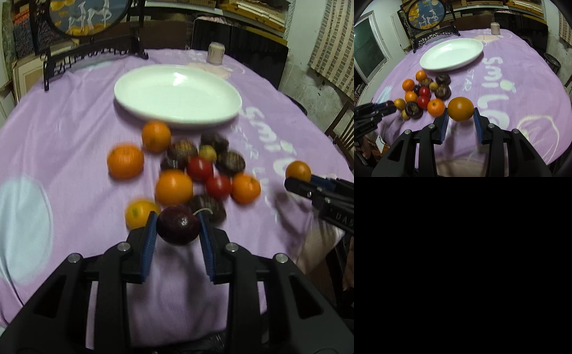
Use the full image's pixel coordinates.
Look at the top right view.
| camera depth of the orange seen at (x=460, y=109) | 100 mm. |
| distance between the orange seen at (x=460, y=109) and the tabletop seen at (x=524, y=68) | 235 mm. |
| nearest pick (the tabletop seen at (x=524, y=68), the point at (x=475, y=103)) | The point at (x=475, y=103). |
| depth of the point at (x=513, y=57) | 243 mm. |
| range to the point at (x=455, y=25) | 1016 mm. |
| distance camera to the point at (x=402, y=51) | 1136 mm. |
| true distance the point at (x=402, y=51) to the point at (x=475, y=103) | 1659 mm. |
